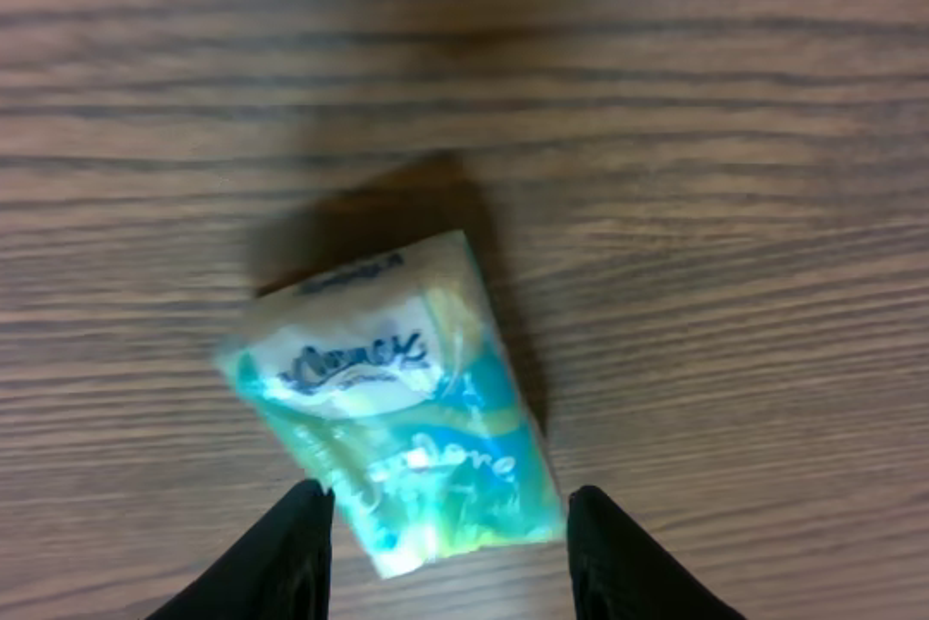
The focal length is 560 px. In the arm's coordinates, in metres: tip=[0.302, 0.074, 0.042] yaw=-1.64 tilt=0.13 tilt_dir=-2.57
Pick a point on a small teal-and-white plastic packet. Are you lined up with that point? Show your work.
Small teal-and-white plastic packet: pixel (403, 405)
Spot straight below the gripper: (456, 425)
Offset right in the picture: about -0.010 m
Offset up in the picture: about 0.006 m
Picture right, in the arm's axes = (cos(yaw), sin(yaw)) = (cos(-1.64), sin(-1.64)) = (-0.069, -0.998)
Picture up, in the arm's axes = (-sin(yaw), cos(yaw)) = (0.998, -0.069)
Move = offset right * picture right + offset up * picture up = -0.010 * (-0.069, -0.998) + 0.006 * (0.998, -0.069) = (0.007, 0.010) m
New position = tip + move = (0.302, 0.074) + (0.007, 0.010) = (0.309, 0.084) m
Length of the move = sqrt(0.007^2 + 0.010^2) = 0.012 m
Lined up (within 0.02 m)? 0.012 < 0.02, so yes
